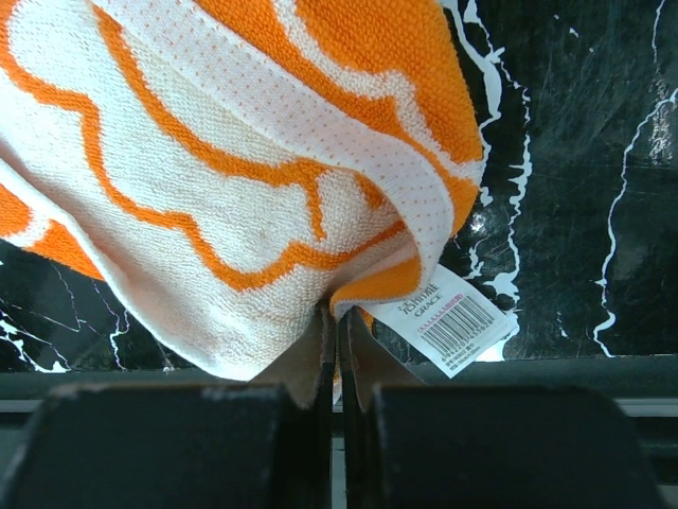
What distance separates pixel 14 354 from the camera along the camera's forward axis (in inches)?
8.09

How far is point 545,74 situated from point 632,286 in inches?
2.80

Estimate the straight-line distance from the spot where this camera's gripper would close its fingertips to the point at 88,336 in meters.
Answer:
0.121

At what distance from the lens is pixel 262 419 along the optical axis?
33 millimetres

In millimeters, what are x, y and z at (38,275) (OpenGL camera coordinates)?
(-128, -7, -172)

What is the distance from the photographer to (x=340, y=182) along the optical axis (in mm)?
118

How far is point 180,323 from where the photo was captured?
150 millimetres

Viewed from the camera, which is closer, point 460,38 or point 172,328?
point 460,38

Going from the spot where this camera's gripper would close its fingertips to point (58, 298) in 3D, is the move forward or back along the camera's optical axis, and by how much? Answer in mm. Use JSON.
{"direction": "forward", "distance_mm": 28}

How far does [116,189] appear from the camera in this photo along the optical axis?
0.441 feet

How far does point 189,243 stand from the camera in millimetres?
137

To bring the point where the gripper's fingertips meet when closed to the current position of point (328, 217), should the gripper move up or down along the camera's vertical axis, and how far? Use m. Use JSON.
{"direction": "up", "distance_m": 0.031}

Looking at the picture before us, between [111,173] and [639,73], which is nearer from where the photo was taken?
[639,73]

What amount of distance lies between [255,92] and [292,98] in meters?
0.010

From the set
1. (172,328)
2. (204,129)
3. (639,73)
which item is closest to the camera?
(639,73)

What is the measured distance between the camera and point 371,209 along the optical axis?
120 millimetres

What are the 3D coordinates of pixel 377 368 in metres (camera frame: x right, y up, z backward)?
(0.007, -0.023, -0.087)

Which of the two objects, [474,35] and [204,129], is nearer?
[474,35]

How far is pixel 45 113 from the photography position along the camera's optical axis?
127 millimetres

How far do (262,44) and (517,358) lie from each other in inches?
5.16

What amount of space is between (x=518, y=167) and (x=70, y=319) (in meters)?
0.191

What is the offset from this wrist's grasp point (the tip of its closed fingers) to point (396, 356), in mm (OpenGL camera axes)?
(22, -18, -8)

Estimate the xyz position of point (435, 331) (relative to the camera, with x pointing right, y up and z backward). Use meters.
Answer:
(0.033, -0.026, -0.149)

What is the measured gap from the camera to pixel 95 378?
0.664 feet

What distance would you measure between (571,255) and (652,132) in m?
0.038

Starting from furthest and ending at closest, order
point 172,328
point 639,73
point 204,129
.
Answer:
point 172,328
point 204,129
point 639,73
